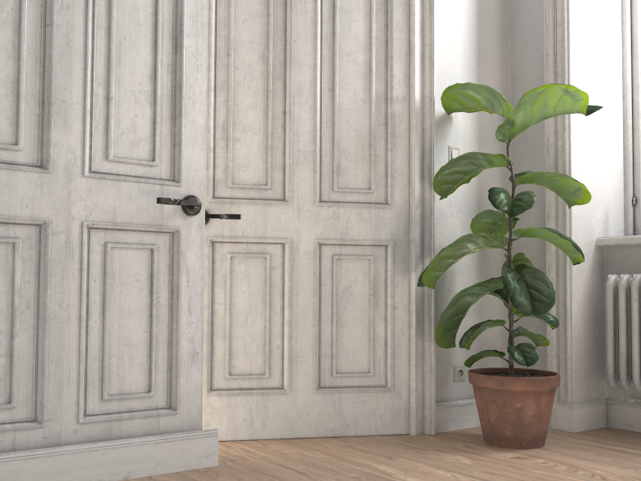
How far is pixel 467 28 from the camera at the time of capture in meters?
3.73

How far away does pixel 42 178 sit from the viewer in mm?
2431

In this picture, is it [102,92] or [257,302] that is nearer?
[102,92]

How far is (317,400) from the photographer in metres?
3.27

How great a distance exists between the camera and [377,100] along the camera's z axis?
11.4ft

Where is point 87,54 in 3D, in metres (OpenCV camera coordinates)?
(-0.82, -0.65, 2.55)

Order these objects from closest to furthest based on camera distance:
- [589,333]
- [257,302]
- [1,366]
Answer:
[1,366] → [257,302] → [589,333]

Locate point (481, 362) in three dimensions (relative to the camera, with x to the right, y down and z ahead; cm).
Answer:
(82, 62, 367)

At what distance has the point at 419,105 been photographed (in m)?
3.49

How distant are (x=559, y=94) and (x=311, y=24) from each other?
115cm

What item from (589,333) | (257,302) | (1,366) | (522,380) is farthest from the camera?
(589,333)

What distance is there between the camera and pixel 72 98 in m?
2.51

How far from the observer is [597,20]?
12.4 feet

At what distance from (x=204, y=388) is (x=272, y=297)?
0.50 metres

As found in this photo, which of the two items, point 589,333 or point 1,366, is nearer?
point 1,366

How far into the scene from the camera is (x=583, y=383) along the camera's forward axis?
11.7 ft

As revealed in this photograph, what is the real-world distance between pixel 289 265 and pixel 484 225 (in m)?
0.96

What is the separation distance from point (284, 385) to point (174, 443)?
743 mm

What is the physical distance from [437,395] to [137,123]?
1.88m

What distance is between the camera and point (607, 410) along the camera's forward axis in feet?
11.9

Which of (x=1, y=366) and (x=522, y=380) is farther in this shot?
(x=522, y=380)

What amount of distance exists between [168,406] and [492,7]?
8.64 ft

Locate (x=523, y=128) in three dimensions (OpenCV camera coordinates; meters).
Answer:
(0.90, -0.50, 3.27)
